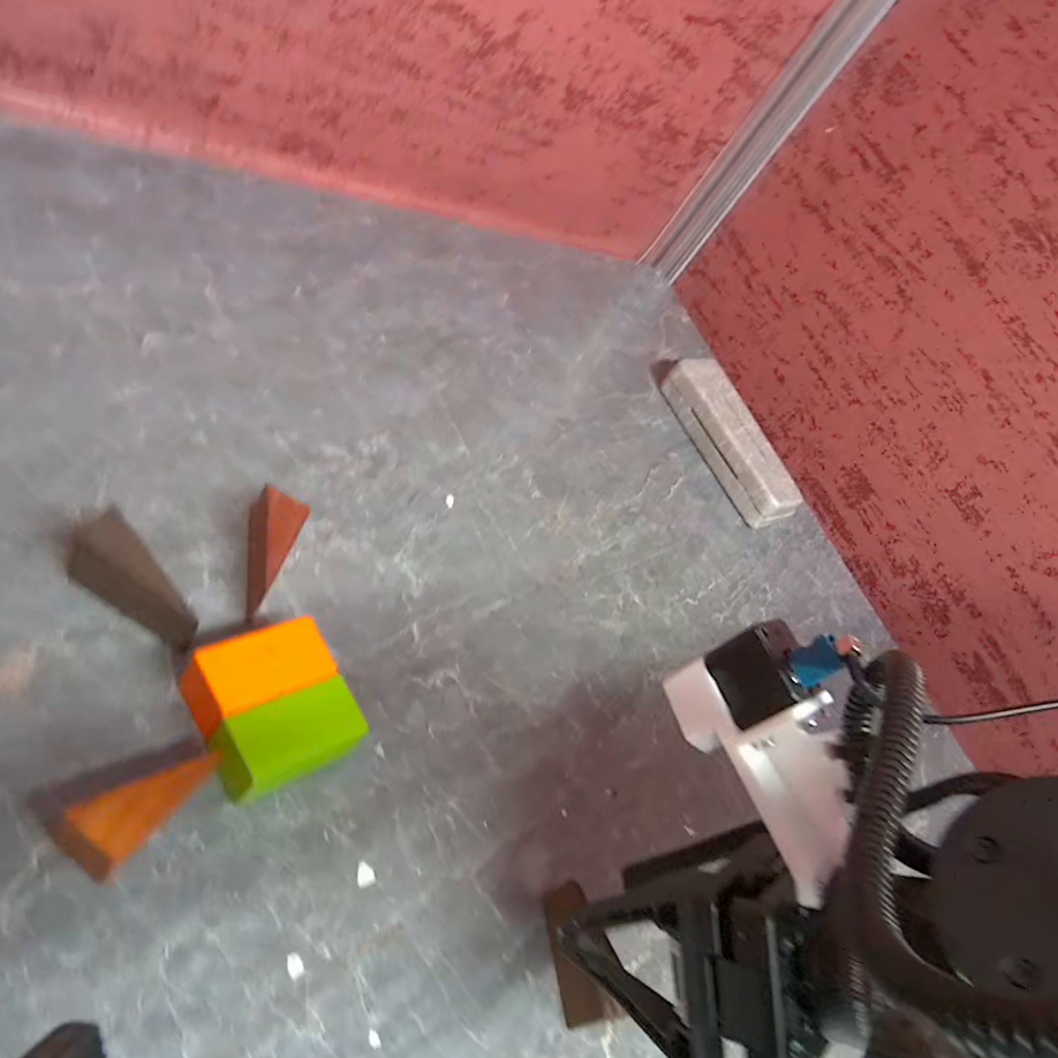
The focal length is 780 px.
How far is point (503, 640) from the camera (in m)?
0.476
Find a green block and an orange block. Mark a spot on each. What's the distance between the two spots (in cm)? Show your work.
Green block: at (292, 733), depth ~ 33.9 cm
Orange block: at (261, 666), depth ~ 34.6 cm
Offset in the image plane ~ 3.1 cm
Depth offset = 34.6 - 33.9 = 0.7 cm
Straight-line distance = sqrt(offset in the image plane**2 + depth offset**2) = sqrt(3.1**2 + 0.7**2) = 3.2 cm
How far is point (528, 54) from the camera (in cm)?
62.7
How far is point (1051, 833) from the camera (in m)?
0.186
